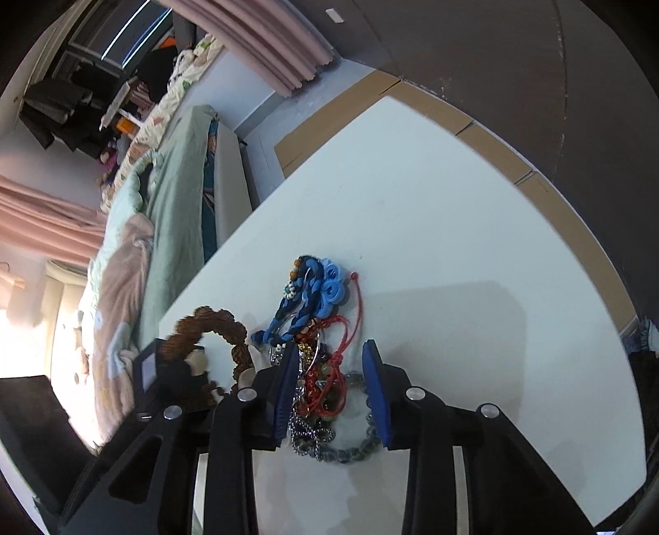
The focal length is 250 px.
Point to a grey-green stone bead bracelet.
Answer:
(358, 449)

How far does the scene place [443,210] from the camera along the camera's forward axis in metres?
0.138

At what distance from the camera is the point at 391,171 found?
0.549ft

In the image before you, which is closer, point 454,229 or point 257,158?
point 454,229

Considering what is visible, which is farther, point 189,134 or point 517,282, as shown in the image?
point 189,134

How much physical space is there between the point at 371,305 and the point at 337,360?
39 millimetres

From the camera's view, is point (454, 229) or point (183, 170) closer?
point (454, 229)

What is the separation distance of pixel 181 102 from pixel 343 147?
5.285 feet

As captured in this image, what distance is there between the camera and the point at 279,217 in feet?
0.746

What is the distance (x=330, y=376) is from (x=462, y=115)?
2.906 ft

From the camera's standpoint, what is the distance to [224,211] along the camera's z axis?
738 mm

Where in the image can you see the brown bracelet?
(214, 325)

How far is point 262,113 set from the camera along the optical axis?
136.6cm

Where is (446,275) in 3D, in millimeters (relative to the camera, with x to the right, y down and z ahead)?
(64, -4, 129)

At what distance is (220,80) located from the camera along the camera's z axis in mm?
1063

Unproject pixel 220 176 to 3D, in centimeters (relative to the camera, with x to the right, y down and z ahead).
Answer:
(-42.0, -40.8, 85.0)

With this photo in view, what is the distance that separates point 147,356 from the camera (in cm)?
23.8

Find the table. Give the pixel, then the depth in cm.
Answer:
(433, 247), 13.8 cm

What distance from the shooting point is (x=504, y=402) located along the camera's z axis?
3.65 inches

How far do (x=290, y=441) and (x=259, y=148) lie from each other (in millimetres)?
1488
